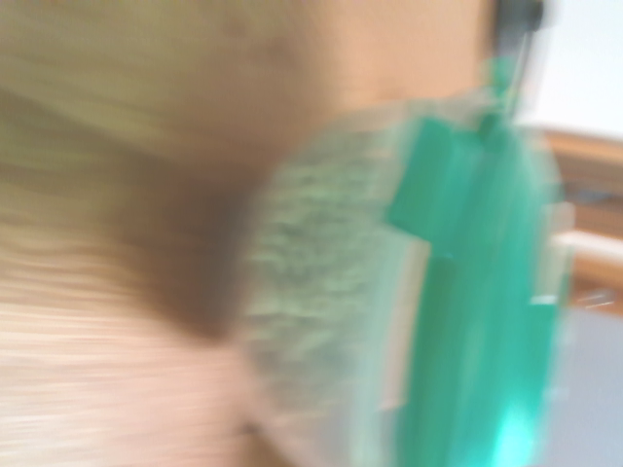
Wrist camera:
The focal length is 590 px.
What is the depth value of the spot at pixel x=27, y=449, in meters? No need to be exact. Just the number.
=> 0.19
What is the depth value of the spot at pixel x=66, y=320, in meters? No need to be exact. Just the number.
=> 0.19
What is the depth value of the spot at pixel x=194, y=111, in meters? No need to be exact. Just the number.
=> 0.22
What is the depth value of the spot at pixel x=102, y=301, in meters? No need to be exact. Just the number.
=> 0.20
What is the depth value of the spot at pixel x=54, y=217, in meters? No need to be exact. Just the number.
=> 0.18
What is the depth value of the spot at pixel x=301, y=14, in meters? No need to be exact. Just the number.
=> 0.26
